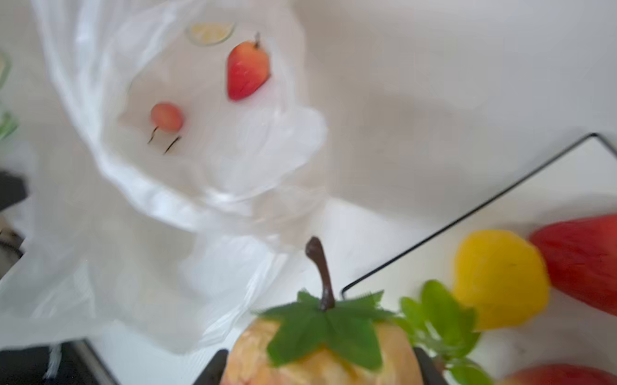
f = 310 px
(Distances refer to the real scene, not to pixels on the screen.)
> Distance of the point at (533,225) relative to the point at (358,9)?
roughly 30.9 cm
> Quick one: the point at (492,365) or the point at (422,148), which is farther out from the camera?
the point at (422,148)
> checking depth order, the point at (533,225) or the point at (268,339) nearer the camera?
the point at (268,339)
